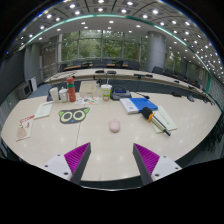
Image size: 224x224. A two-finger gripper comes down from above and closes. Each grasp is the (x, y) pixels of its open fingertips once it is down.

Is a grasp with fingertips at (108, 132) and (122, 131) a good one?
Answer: No

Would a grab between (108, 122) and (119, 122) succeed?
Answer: Yes

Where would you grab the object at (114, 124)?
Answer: [[107, 126], [121, 126]]

